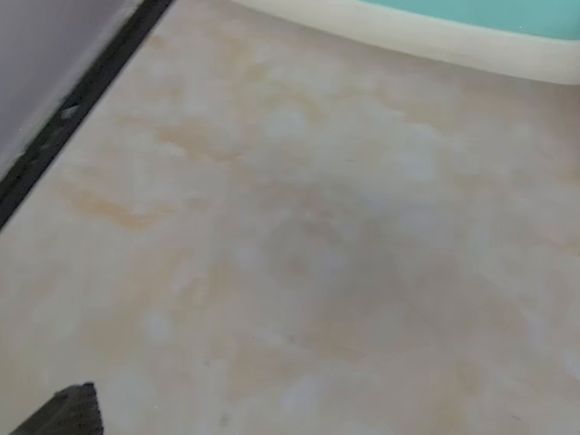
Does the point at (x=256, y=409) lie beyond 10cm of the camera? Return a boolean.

True

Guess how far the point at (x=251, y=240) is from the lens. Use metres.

0.282

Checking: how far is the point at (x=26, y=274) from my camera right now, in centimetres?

29.3

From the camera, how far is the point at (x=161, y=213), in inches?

11.6

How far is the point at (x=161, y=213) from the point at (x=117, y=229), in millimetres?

24

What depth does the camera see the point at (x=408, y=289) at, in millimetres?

262

